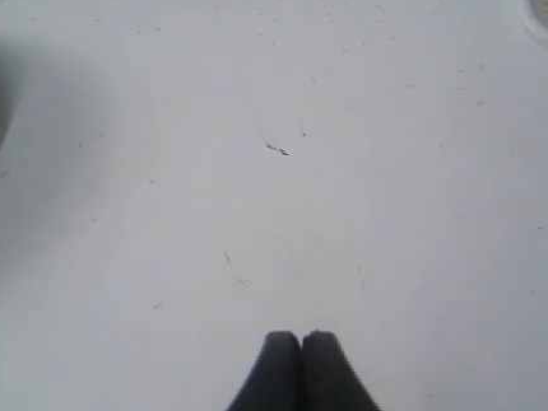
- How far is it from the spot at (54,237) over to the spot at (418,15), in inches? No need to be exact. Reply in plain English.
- Measured point to point, the spot at (54,237) and the spot at (418,15) are 10 in apart.
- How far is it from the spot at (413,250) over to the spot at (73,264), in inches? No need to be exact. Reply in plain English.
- Measured point to point, the spot at (413,250) and the spot at (73,264) are 6 in apart.
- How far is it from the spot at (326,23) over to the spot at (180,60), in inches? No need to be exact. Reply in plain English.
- Measured point to point, the spot at (326,23) and the spot at (180,60) are 4 in apart.
